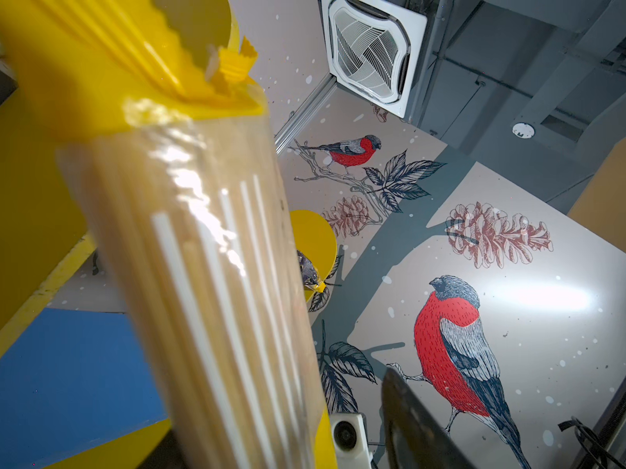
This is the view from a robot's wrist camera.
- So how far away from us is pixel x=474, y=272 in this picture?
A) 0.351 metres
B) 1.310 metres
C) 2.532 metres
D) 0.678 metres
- D) 0.678 metres
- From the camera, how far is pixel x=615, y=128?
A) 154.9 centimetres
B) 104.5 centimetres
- A) 154.9 centimetres
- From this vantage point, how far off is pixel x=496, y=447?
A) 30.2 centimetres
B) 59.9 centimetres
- B) 59.9 centimetres
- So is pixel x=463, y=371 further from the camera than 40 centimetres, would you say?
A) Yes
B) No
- A) Yes
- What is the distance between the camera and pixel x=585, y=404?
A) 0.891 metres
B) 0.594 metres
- B) 0.594 metres
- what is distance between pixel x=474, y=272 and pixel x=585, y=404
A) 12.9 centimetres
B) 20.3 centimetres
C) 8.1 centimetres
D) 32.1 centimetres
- D) 32.1 centimetres
